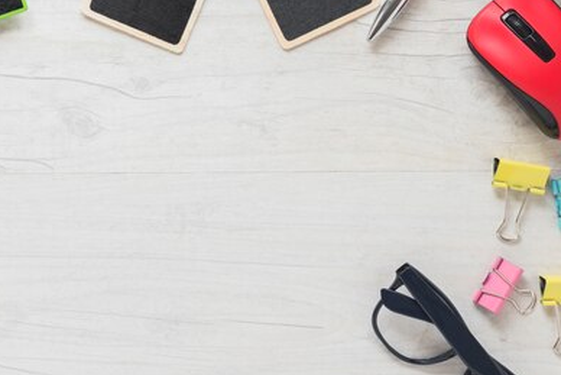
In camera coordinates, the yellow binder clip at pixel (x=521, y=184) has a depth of 0.784 m.
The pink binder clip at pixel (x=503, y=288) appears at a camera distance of 0.782 m.
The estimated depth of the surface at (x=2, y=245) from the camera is 0.788 m.
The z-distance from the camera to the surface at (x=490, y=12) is 0.767 m.
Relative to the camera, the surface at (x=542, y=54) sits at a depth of 0.758 m.
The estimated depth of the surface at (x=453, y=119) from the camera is 0.793 m.
